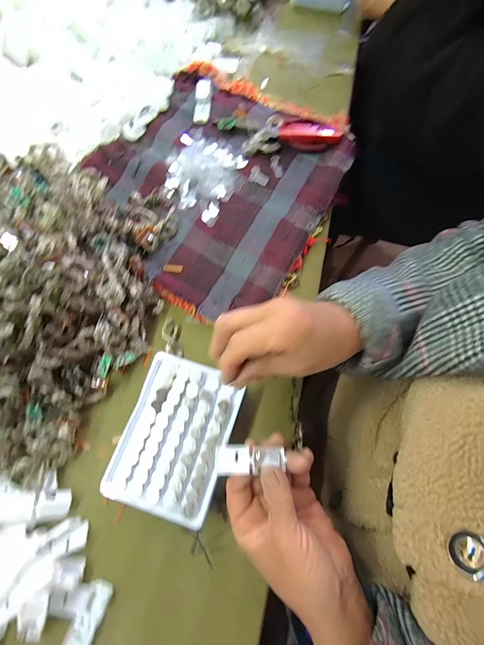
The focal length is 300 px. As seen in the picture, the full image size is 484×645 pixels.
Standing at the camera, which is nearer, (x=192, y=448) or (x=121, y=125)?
(x=192, y=448)

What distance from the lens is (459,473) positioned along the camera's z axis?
0.170 m

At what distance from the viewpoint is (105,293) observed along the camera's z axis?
28.3 cm

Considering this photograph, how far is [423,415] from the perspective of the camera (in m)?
0.207

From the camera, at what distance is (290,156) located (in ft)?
1.319

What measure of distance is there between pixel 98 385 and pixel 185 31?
0.546 metres

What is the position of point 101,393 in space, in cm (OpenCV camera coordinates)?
(-14.4, 7.6, 30.5)

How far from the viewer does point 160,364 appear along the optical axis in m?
0.290

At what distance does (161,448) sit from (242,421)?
0.083 meters

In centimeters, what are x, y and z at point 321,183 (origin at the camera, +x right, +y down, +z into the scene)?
(10.1, -17.1, 38.4)

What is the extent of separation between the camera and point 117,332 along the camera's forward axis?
0.302m

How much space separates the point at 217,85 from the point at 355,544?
0.630 metres

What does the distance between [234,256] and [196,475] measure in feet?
0.768

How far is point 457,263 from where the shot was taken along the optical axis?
28.2 cm

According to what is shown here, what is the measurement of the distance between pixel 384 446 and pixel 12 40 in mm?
733

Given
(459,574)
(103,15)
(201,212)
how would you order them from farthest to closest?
(103,15), (201,212), (459,574)

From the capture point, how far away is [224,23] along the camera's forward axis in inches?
20.57

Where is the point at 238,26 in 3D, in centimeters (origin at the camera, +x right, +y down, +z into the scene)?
(-0.3, -49.1, 53.4)

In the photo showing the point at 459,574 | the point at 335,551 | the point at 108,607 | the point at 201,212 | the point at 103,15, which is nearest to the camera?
the point at 459,574

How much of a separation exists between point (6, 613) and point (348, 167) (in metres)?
0.552

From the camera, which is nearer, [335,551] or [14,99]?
[335,551]

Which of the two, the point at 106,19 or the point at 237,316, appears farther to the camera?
the point at 106,19

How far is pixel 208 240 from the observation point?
1.188ft
